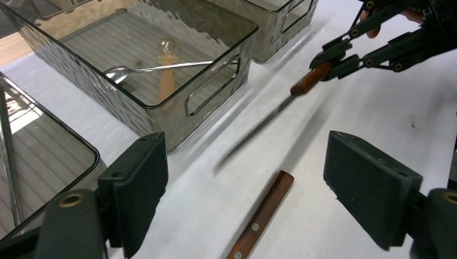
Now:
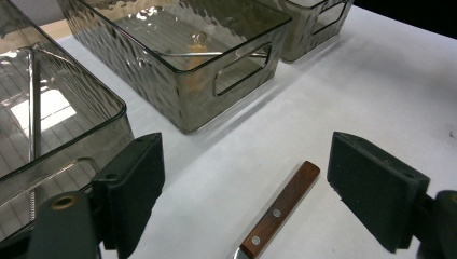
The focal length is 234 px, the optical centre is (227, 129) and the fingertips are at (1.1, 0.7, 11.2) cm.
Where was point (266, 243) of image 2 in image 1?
[247, 256]
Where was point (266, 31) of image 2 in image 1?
[233, 47]
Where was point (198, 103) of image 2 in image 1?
[173, 126]
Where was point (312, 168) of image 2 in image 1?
[286, 178]
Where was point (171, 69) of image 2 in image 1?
[140, 105]
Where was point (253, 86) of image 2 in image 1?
[227, 95]
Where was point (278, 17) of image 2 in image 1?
[245, 25]
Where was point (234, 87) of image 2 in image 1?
[207, 104]
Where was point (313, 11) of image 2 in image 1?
[279, 13]
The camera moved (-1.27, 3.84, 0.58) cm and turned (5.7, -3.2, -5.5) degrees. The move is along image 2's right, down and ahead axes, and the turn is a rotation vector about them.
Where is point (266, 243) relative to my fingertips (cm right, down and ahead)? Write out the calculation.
In image 1: (247, 256)
Lens distortion: small
Corrected for the turn = (247, 256) rotated by (-5.7, 3.2, 5.5) degrees = (248, 291)
Disparity in y = 291 − 243 = 48 px
Pixels from centre = 291 − 129 = 162 px
Depth = (focal length × move down − pixels from centre × move ahead) ÷ disparity = (234 × 3.84 − 162 × 0.58) ÷ 48 = (898.56 − 93.96) ÷ 48 = 804.6 ÷ 48 = 16.8 cm
Right of the camera = (x − centre x) × depth ÷ focal length = (266 − 227) × 16.8 ÷ 234 = 2.8 cm
Down from the camera = (y − centre y) × depth ÷ focal length = (243 − 129) × 16.8 ÷ 234 = 8.2 cm
From the fingertips = (right, down, depth) − fingertips = (2.8, 8.2, 16.8) − (1.1, 0.7, 11.2) = (1.7, 7.5, 5.6) cm
Would closing now pinch that exact spot? no
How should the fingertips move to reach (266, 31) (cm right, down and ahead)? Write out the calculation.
In image 1: (233, 47)
Lens distortion: small
Corrected for the turn = (233, 47) rotated by (-5.7, 3.2, 5.5) degrees = (252, 74)
Disparity in y = 74 − 31 = 43 px
Pixels from centre = 74 − 129 = -55 px
Depth = (focal length × move down − pixels from centre × move ahead) ÷ disparity = (234 × 3.84 − (-55) × 0.58) ÷ 43 = (898.56 − (-31.9)) ÷ 43 = 930.46 ÷ 43 = 21.6 cm
Right of the camera = (x − centre x) × depth ÷ focal length = (266 − 227) × 21.6 ÷ 234 = 3.6 cm
Down from the camera = (y − centre y) × depth ÷ focal length = (31 − 129) × 21.6 ÷ 234 = -9.0 cm
From the fingertips = (right, down, depth) − fingertips = (3.6, -9.0, 21.6) − (1.1, 0.7, 11.2) = (2.5, -9.7, 10.4) cm
Would closing now pinch that exact spot? no
